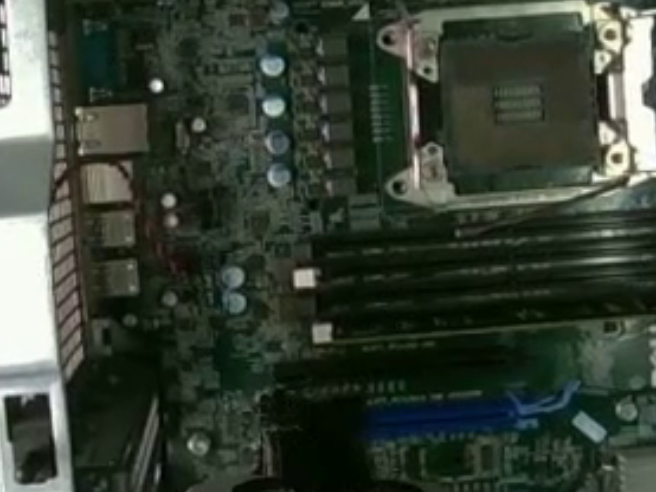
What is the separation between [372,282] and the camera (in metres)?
0.355

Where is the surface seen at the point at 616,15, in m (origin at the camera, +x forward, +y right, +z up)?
(0.350, 0.108, 0.087)

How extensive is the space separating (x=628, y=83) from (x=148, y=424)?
212mm

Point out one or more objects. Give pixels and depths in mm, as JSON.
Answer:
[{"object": "motherboard", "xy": [214, 53], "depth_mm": 342}, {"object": "empty socket", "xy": [512, 98], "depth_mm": 353}]

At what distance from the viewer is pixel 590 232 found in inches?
14.24

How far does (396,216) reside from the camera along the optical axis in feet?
1.168

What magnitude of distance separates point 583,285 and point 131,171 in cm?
17.5

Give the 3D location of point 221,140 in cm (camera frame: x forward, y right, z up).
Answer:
(34.6, -4.0, 4.0)

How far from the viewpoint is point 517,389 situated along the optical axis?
1.207ft

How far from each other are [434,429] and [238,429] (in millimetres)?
74

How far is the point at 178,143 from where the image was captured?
342 millimetres

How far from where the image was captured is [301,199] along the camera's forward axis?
1.153 ft

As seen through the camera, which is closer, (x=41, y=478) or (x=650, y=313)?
(x=41, y=478)

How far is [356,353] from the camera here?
0.360 metres

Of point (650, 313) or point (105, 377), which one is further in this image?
point (650, 313)

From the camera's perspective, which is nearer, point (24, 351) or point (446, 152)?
point (24, 351)

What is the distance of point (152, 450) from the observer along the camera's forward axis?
322mm

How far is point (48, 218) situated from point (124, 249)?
0.451ft
